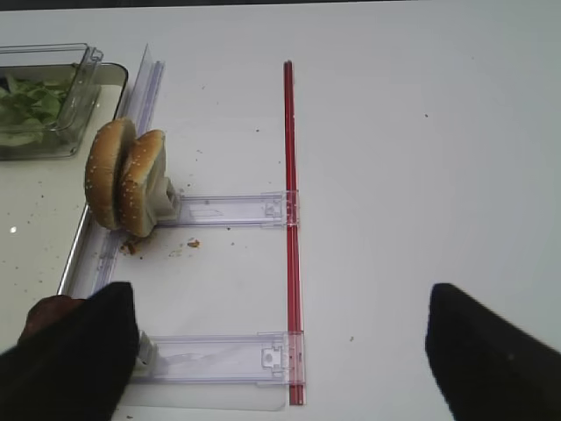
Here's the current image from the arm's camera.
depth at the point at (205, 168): 42 cm
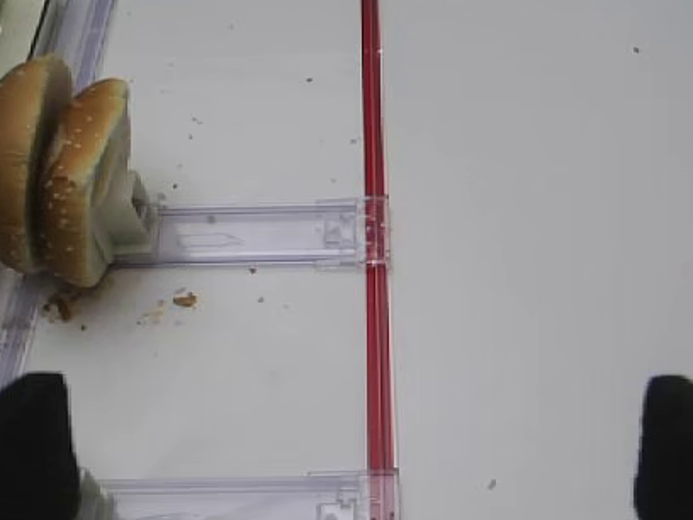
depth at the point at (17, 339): 36 cm
